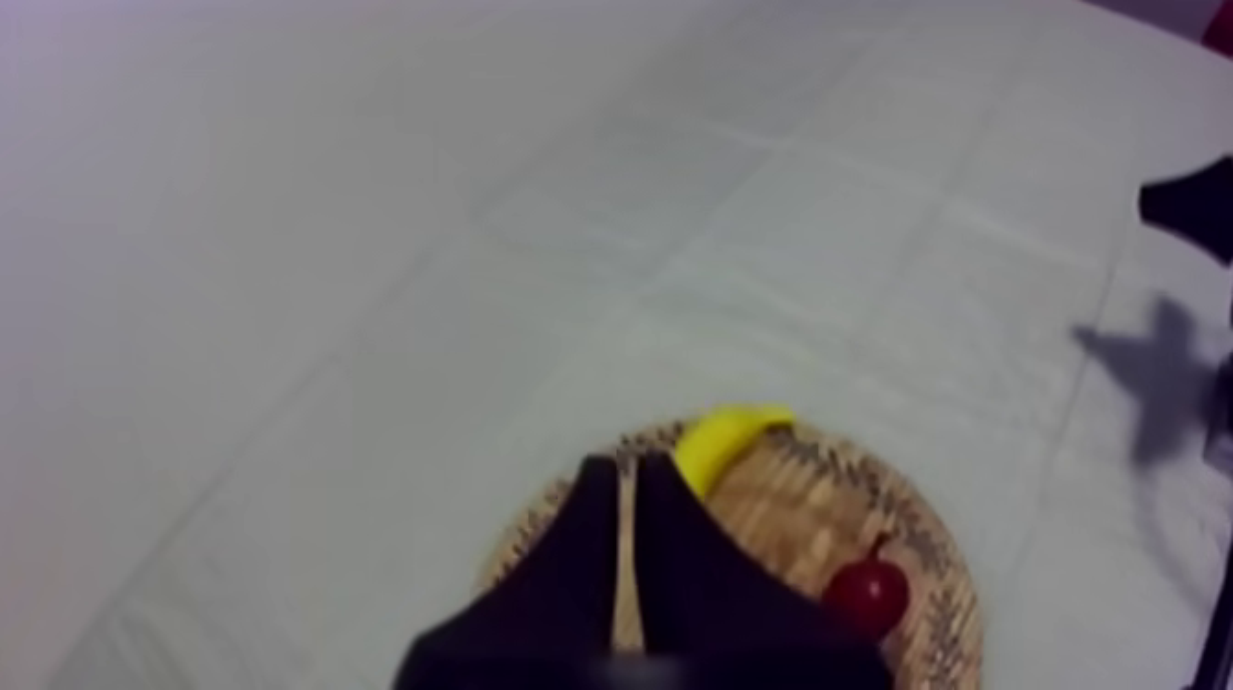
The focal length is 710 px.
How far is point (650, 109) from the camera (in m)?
0.81
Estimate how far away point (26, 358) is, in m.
0.41
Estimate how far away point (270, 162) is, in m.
0.54
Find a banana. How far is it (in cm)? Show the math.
Location: (722, 434)
Edges: (709, 413), (741, 450)
Span in pixels = sqrt((741 - 709)^2 + (450 - 413)^2) = 49 px
Actual span: about 3.4 cm
Distance from the camera = focal length * actual span / span in pixels = 710 * 3.4 / 49 = 49.3 cm
